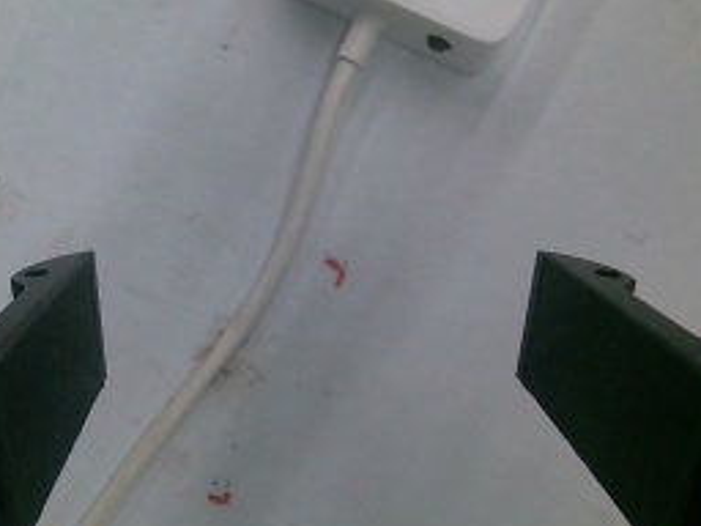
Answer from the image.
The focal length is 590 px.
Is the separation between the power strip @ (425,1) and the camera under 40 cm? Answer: yes
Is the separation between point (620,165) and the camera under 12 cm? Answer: no
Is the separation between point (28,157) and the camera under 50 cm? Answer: yes
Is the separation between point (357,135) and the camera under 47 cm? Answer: yes
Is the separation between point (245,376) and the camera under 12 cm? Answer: no
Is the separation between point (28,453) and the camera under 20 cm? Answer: yes
